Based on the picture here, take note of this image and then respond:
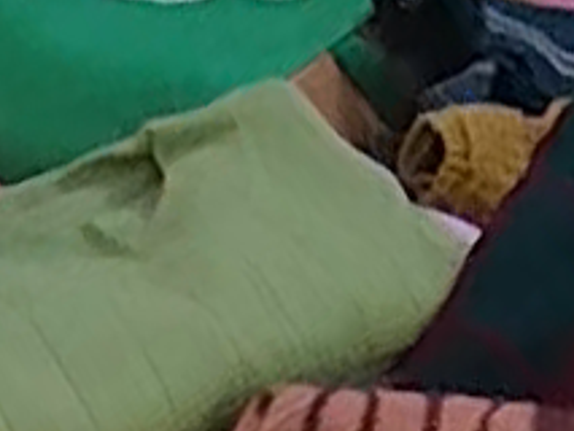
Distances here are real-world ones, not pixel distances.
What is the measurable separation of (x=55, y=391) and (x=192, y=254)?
0.418 feet

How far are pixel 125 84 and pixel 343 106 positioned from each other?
0.463 ft

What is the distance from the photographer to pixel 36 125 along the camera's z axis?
39.58 inches

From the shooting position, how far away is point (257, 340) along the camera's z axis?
64.4 cm

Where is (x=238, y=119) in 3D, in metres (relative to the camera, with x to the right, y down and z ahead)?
(-0.024, -0.047, 0.794)

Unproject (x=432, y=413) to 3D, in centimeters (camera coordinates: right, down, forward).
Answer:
(5.4, 7.4, 60.9)

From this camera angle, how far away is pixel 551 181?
78.9 cm

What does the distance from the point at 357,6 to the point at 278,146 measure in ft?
1.043

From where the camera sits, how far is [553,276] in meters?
0.746

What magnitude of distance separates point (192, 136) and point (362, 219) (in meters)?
0.113

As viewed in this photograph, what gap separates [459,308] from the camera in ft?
2.353

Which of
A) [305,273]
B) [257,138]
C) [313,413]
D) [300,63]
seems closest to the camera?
[313,413]

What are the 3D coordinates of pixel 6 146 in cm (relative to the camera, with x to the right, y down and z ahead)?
(-17.4, -4.3, 99.9)

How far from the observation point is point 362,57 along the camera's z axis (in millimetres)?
1046

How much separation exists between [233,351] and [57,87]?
42.7 cm

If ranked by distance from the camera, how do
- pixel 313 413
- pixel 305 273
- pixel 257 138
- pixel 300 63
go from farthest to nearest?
pixel 300 63 → pixel 257 138 → pixel 305 273 → pixel 313 413

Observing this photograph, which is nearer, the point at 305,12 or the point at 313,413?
the point at 313,413

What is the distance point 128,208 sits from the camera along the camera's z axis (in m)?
0.782

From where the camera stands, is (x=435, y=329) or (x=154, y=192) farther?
(x=154, y=192)

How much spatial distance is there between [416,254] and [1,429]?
23.7cm

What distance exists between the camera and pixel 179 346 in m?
0.630

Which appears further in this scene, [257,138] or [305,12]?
[305,12]

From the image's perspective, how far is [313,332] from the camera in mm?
663
